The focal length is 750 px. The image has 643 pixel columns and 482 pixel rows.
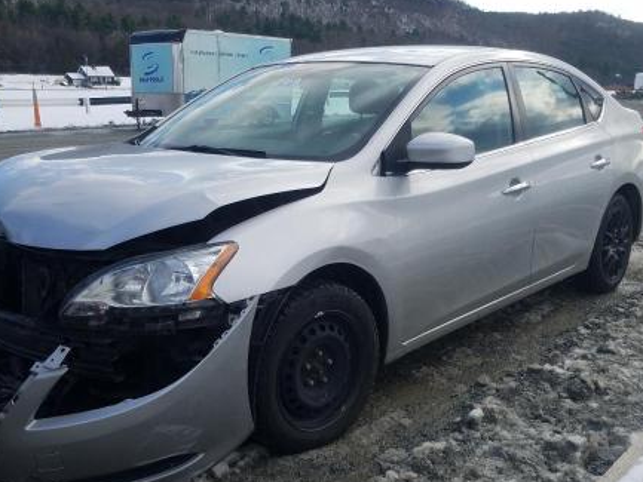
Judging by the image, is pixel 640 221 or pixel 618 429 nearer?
pixel 618 429

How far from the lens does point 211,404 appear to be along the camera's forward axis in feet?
8.43

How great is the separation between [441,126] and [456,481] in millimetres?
1702

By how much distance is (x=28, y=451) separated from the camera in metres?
2.30

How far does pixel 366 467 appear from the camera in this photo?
295cm

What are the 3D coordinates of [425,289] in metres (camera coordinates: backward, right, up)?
(-3.43, 0.47, -0.22)

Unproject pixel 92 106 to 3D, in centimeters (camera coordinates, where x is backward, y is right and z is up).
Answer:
(-3280, -1007, 595)

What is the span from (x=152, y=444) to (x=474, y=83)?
2.56 m

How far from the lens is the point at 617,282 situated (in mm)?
5265

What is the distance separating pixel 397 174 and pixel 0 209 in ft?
5.41

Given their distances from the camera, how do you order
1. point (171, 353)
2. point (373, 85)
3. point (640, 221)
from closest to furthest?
point (171, 353), point (373, 85), point (640, 221)

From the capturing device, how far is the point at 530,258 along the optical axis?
13.8 ft

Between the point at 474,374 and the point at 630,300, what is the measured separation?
1.80 meters

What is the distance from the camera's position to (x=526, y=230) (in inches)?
161

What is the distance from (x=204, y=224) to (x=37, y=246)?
1.90ft

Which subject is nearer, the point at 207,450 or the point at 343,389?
the point at 207,450

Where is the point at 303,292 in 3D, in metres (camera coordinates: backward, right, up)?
(-2.85, -0.07, -0.20)

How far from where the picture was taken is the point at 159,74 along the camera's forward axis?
22.2 meters

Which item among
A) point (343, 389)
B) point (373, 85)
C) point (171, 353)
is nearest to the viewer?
point (171, 353)

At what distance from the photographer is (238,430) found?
2711 millimetres

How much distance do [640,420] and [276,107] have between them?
90.7 inches

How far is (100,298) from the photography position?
8.07 ft
